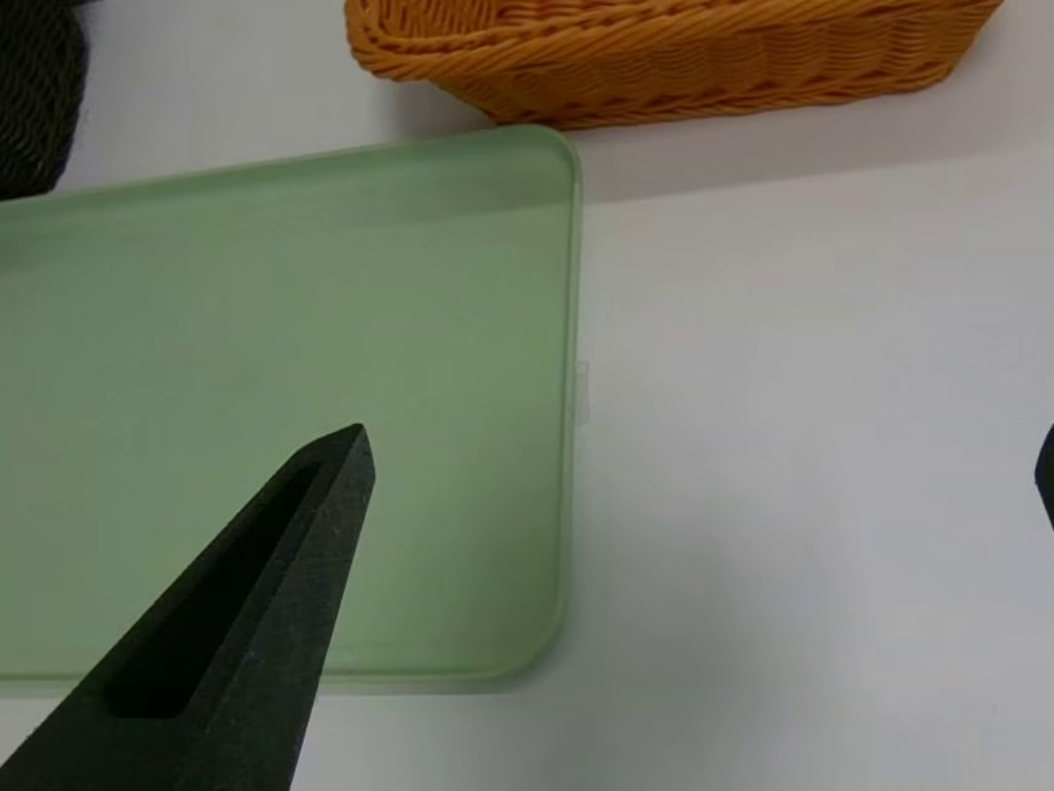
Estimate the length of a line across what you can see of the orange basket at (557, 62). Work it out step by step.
True size ≈ 25.6 cm
Edge pixels: (360, 63), (956, 63)
Size in pixels = 956 - 360 = 596 px
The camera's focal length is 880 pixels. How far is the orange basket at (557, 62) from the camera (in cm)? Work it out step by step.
Distance = focal length * true size / size in pixels = 880 * 25.6 / 596 = 37.8 cm
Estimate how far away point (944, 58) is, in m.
0.38
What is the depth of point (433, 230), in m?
0.43
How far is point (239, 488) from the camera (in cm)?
39.7
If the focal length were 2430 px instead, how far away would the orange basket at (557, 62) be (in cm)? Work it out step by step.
Distance = focal length * true size / size in pixels = 2430 * 25.6 / 596 = 104.4 cm
